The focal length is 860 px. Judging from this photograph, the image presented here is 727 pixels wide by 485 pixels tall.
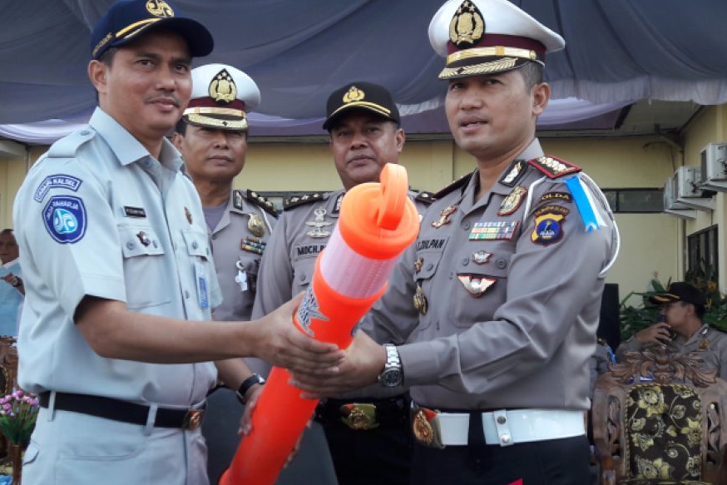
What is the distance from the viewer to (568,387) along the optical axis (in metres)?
1.84

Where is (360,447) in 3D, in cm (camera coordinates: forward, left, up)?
(256, 1, -61)

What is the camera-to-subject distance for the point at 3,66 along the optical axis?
458cm

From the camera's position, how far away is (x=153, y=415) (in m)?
1.54

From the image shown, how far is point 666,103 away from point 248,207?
798 cm

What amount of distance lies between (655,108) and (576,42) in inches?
259

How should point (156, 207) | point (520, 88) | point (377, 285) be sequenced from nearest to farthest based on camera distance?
point (377, 285) < point (156, 207) < point (520, 88)

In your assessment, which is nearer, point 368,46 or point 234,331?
point 234,331

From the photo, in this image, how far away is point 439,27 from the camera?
2148 millimetres

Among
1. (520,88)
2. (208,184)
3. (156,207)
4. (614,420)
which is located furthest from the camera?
(614,420)

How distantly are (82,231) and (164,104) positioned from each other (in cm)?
34

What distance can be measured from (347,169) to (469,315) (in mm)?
988

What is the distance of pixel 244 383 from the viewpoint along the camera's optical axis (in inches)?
72.6

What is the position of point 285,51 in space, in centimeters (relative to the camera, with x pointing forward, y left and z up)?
(455, 41, 102)

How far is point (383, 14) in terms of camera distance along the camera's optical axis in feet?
14.0

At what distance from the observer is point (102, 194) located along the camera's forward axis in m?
1.53

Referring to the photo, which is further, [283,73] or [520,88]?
[283,73]

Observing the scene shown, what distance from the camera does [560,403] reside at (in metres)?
1.83

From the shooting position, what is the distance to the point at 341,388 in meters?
1.57

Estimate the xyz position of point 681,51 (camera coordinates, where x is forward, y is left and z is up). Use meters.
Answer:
(4.25, -1.55, 0.93)

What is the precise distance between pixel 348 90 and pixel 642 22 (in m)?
1.92

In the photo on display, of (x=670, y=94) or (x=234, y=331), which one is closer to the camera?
(x=234, y=331)

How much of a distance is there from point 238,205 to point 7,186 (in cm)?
1188
